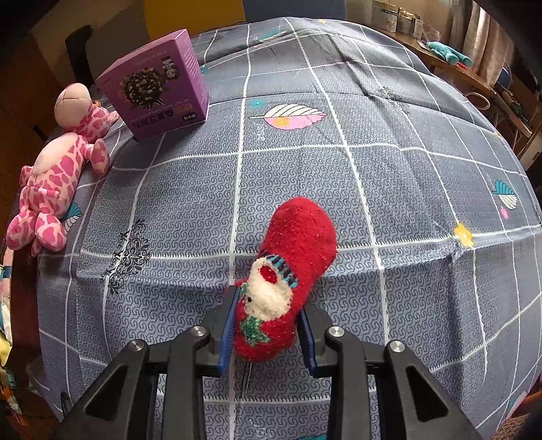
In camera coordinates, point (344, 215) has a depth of 15.3 centimetres.
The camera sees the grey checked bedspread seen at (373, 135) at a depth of 18.3 centimetres.
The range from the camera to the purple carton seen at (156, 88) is 15.9 centimetres.
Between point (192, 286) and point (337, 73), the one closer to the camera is point (192, 286).
